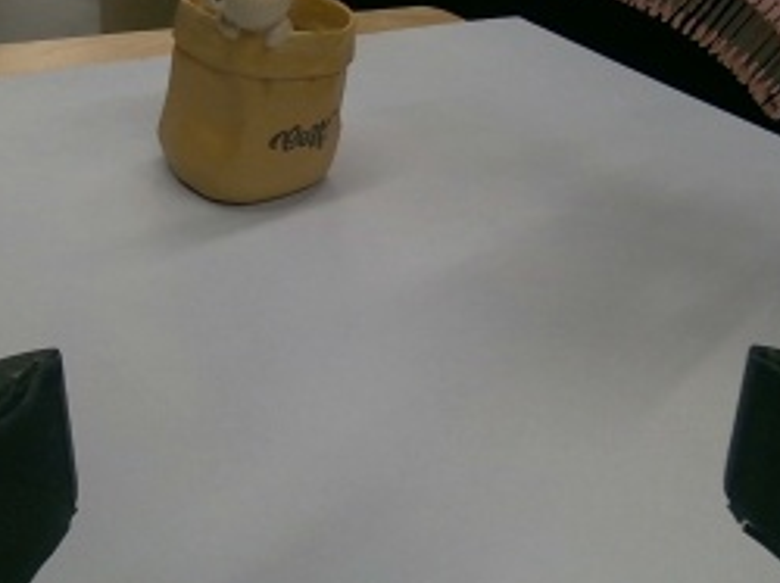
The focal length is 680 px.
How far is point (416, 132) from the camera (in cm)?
40.5
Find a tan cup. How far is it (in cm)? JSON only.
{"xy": [251, 110], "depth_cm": 28.0}
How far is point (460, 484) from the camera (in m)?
0.211
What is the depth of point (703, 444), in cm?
24.3
